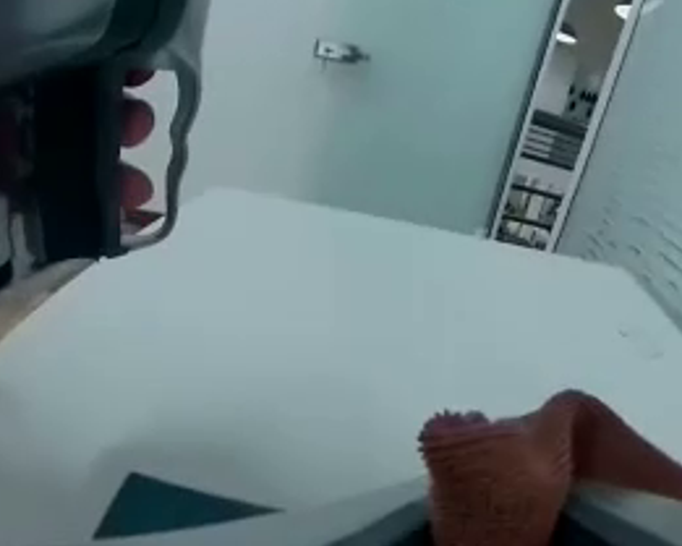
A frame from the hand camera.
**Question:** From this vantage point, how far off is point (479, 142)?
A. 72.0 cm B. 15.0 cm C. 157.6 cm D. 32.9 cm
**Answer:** C. 157.6 cm

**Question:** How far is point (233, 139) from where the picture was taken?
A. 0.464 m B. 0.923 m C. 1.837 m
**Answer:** C. 1.837 m

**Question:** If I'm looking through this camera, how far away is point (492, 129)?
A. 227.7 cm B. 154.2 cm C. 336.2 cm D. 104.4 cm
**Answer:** B. 154.2 cm

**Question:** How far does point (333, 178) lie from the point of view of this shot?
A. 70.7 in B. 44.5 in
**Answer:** A. 70.7 in

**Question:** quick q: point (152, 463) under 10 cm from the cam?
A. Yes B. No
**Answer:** B. No

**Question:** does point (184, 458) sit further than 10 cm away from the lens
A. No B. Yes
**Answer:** B. Yes

